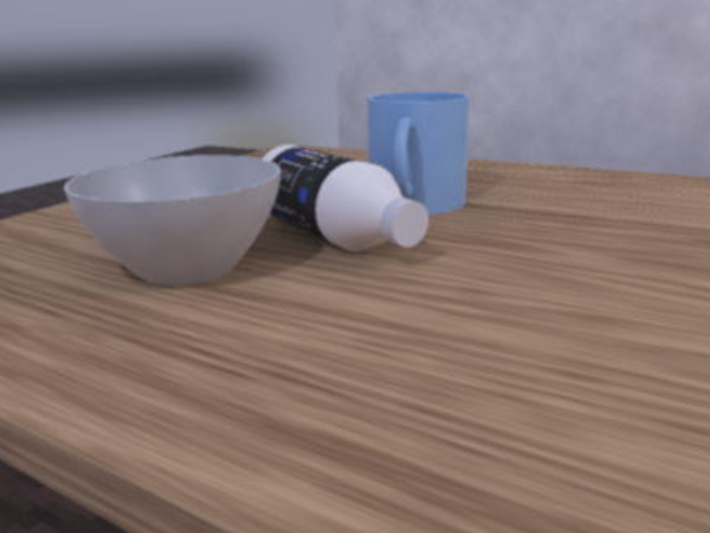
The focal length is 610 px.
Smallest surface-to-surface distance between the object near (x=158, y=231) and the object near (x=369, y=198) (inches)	0.9
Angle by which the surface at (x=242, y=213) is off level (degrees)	70
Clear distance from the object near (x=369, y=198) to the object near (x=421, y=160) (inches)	1.0
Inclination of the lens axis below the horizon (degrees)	21
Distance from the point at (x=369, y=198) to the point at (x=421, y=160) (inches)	4.9
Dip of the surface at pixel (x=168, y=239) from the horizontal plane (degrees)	64
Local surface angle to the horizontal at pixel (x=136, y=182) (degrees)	71
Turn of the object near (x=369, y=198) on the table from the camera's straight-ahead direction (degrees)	36
